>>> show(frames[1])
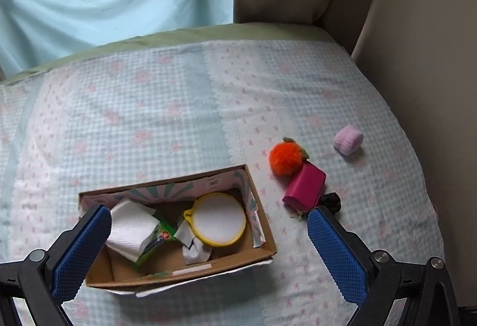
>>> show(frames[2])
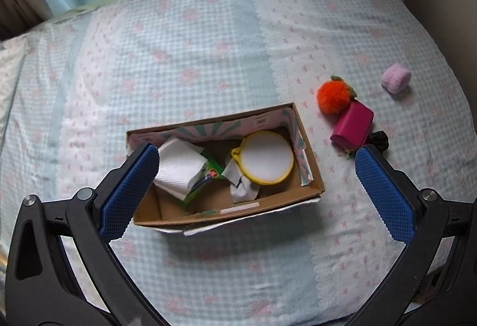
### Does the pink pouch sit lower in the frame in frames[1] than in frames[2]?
yes

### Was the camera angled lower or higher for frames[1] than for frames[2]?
higher

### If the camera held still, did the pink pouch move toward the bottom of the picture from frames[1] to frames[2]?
no

